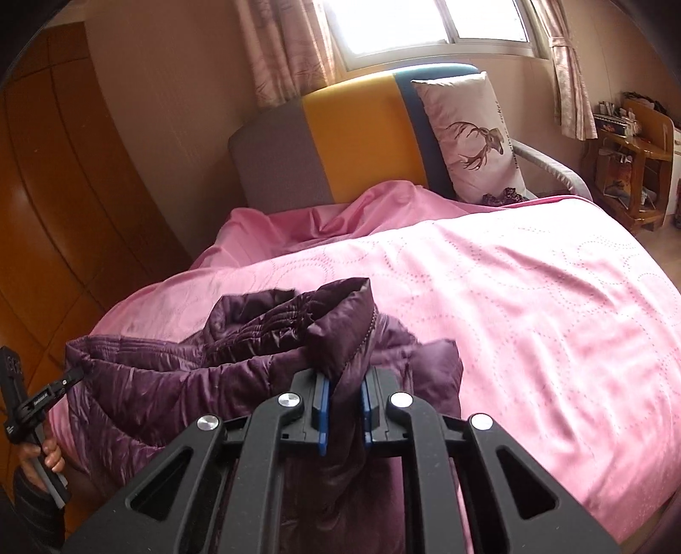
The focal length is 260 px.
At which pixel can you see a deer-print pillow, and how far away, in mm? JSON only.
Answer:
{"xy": [469, 136], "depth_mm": 729}

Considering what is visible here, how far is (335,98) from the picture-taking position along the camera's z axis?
0.839 metres

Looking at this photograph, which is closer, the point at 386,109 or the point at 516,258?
the point at 516,258

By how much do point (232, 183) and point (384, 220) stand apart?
89.6 cm

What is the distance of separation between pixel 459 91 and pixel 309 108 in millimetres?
573

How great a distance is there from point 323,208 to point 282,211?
17.8 cm

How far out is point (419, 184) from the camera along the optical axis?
0.939 m

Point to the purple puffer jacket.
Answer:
[170,384]

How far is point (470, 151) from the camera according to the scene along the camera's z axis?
75.2cm

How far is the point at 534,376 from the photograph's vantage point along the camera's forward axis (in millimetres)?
202

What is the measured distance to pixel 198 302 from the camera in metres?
0.529

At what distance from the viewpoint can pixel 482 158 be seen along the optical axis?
74.7cm

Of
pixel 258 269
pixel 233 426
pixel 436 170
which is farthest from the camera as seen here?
pixel 436 170

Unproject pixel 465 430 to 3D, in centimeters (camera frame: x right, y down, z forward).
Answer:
(3.8, 4.6, 6.3)

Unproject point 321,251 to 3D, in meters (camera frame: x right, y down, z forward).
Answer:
(-0.038, -0.050, 0.511)

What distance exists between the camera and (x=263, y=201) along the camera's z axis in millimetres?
1042

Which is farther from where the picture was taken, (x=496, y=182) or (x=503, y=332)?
(x=496, y=182)

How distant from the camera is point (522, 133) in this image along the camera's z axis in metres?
0.978

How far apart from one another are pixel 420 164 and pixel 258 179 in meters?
0.655
